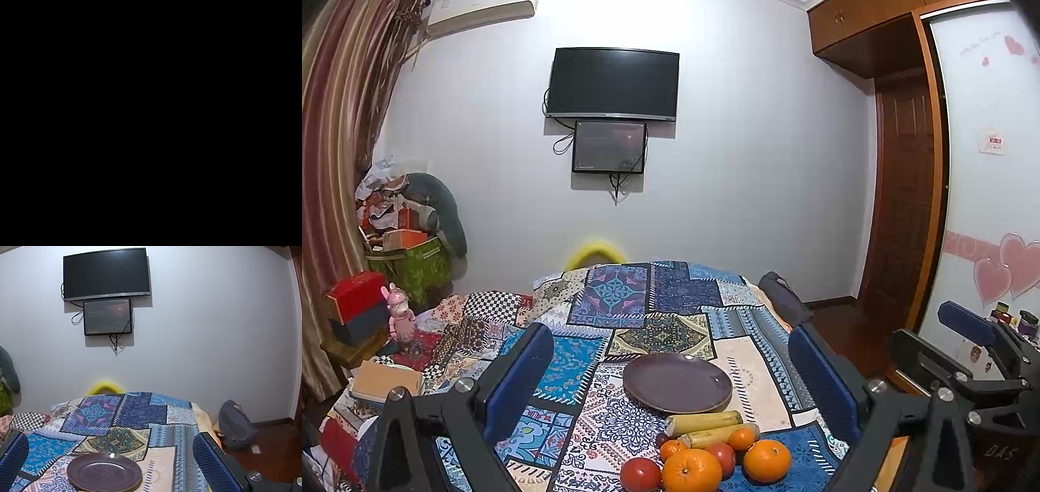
Calculate the distance from the spot at (43, 477) to the grey bag located at (237, 427).
My estimate is 1.53m.
What distance separates the grey bag located at (237, 427) from the camera?
Its depth is about 1.51m.
How far is the spot at (43, 477) from me, looking through this camera?
Roughly 0.39m.
